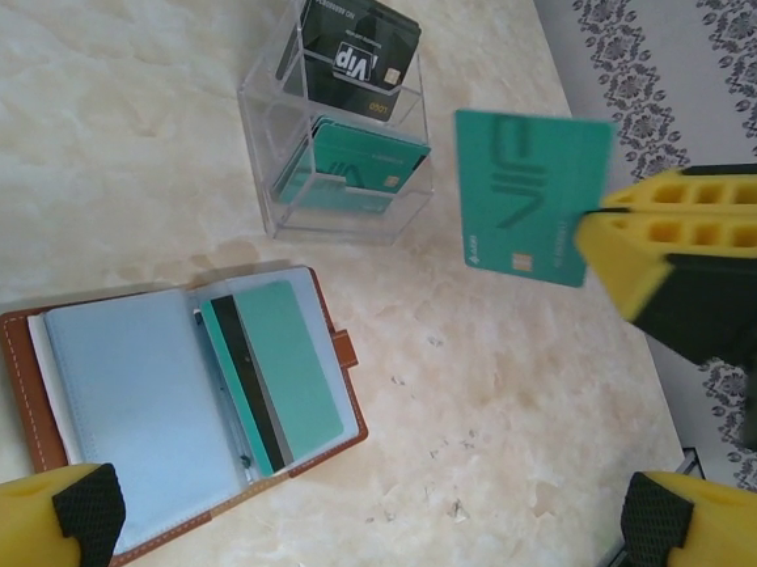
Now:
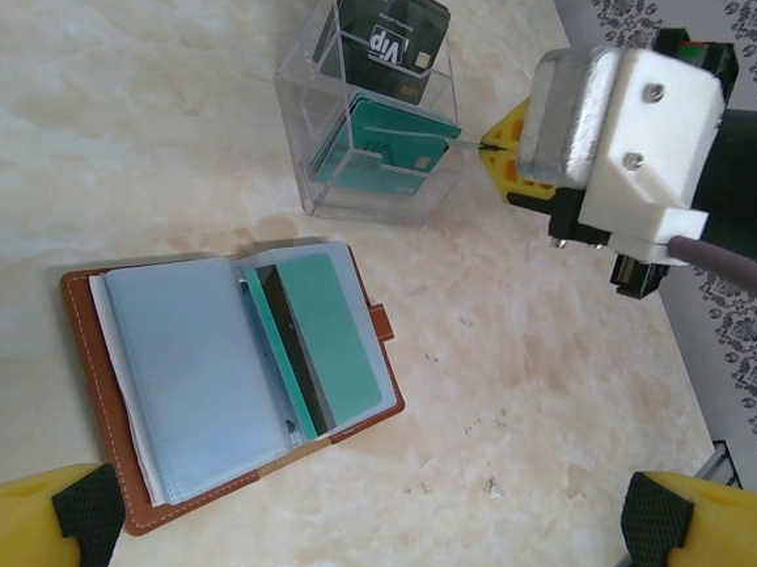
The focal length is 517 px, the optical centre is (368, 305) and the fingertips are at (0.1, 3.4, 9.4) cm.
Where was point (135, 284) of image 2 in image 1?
[79, 323]
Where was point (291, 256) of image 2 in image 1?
[249, 285]
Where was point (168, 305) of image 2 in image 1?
[114, 344]
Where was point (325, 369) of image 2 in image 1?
[283, 403]
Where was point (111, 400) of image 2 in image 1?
[51, 447]
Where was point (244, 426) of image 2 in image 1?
[195, 466]
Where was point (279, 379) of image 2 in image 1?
[234, 413]
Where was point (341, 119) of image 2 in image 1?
[303, 142]
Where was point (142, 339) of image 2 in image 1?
[84, 382]
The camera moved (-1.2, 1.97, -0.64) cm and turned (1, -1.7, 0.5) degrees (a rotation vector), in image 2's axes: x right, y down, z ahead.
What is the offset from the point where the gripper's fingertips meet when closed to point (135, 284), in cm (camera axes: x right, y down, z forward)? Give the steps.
Match in image 1: (79, 323)
Lens distortion: small
Corrected for the turn = (79, 323) rotated by (-1, 1.7, -0.5) degrees = (99, 334)
Parallax in y = 334 - 284 = 50 px
Pixels from centre = 334 - 305 = 29 px
Depth = (focal length * move down - pixels from centre * move ahead) / parallax = (517 * 1.97 - 29 * (-0.64)) / 50 = (1018.49 - (-18.56)) / 50 = 1037.05 / 50 = 20.7 cm
Right of the camera = (x - centre x) * depth / focal length = (135 - 368) * 20.7 / 517 = -9.3 cm
Down from the camera = (y - centre y) * depth / focal length = (284 - 305) * 20.7 / 517 = -0.8 cm
Offset = (right, down, depth) - fingertips = (-9.3, -0.8, 20.7) - (0.1, 3.4, 9.4) = (-9.4, -4.2, 11.3) cm
Between the fingers? no
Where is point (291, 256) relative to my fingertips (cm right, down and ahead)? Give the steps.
Match in image 1: (249, 285)
Lens distortion: small
Corrected for the turn = (249, 285) rotated by (-1, 1.7, -0.5) degrees = (265, 295)
Parallax in y = 295 - 256 = 39 px
Pixels from centre = 295 - 305 = -10 px
Depth = (focal length * move down - pixels from centre * move ahead) / parallax = (517 * 1.97 - (-10) * (-0.64)) / 39 = (1018.49 - 6.4) / 39 = 1012.09 / 39 = 26.0 cm
Right of the camera = (x - centre x) * depth / focal length = (291 - 368) * 26.0 / 517 = -3.9 cm
Down from the camera = (y - centre y) * depth / focal length = (256 - 305) * 26.0 / 517 = -2.5 cm
Offset = (right, down, depth) - fingertips = (-3.9, -2.5, 26.0) - (0.1, 3.4, 9.4) = (-4.0, -5.9, 16.6) cm
Between the fingers? no
